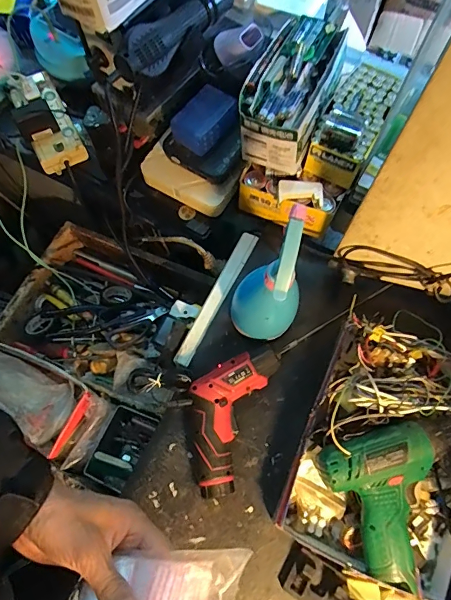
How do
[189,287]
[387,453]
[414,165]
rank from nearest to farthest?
[414,165], [387,453], [189,287]

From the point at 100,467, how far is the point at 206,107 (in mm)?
536

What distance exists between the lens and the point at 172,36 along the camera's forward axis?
1.600 ft

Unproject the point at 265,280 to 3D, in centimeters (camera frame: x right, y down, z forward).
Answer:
(4.2, -2.0, 43.6)

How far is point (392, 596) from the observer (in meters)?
0.44

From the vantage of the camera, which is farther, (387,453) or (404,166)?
(387,453)

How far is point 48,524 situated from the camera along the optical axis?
329 millimetres

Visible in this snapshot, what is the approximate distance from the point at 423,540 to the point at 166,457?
0.32 m

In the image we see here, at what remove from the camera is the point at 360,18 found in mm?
1653

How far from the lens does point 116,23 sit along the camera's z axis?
476 millimetres

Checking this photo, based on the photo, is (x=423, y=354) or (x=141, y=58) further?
(x=423, y=354)

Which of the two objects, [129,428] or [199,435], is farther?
[129,428]

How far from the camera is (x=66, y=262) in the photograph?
800 millimetres

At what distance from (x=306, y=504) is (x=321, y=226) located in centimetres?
36.2

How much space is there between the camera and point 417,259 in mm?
502

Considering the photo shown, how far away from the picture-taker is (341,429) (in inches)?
18.05

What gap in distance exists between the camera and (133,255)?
2.419ft

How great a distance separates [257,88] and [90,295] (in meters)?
0.47

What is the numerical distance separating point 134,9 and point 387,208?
0.37m

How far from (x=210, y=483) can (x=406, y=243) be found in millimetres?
358

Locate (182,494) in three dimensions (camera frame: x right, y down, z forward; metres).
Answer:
(-0.052, 0.237, 0.498)

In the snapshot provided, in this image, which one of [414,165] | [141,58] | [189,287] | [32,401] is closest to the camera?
[414,165]

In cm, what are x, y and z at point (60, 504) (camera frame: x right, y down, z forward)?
(-13.8, 17.2, 34.3)
